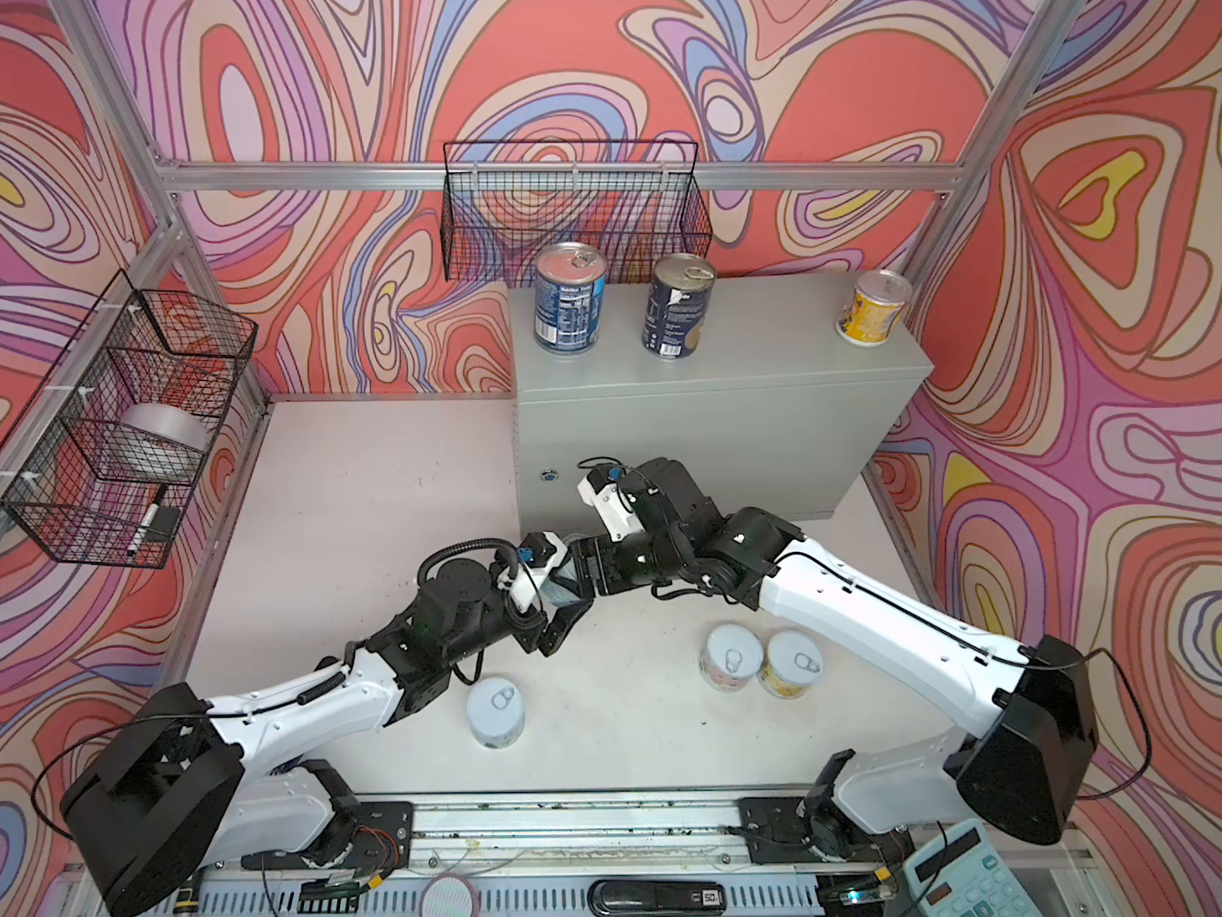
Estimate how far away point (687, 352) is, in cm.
79.5
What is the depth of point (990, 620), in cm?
89.3
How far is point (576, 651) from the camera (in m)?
0.901
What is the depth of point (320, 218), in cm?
99.8
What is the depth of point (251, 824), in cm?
52.6
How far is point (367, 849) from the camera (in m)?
0.727
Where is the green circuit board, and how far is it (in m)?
(326, 894), 0.714 m
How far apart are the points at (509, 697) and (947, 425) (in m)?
0.807
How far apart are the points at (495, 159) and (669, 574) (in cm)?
68.0
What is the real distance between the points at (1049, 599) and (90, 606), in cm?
123.3
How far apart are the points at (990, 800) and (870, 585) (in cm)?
16.6
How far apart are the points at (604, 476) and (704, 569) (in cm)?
19.0
